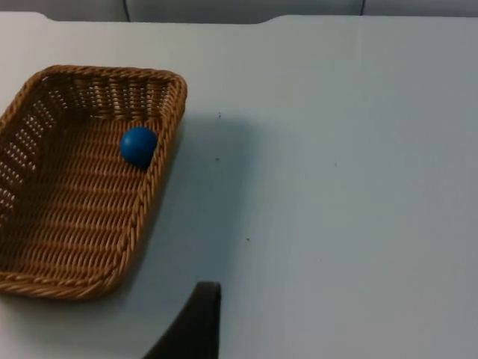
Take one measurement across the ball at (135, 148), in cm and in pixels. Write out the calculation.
True size: about 4.5 cm
Edges: (130, 164), (144, 126)
Apparent size = sqrt((144 - 130)^2 + (164 - 126)^2) = 40 px
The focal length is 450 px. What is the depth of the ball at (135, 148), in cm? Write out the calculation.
Distance = focal length * true size / apparent size = 450 * 4.5 / 40 = 50.6 cm
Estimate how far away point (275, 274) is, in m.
0.434
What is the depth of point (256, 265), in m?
0.442
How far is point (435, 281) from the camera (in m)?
0.421
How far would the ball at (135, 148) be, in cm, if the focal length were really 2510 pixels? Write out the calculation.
Distance = focal length * true size / apparent size = 2510 * 4.5 / 40 = 282.4 cm
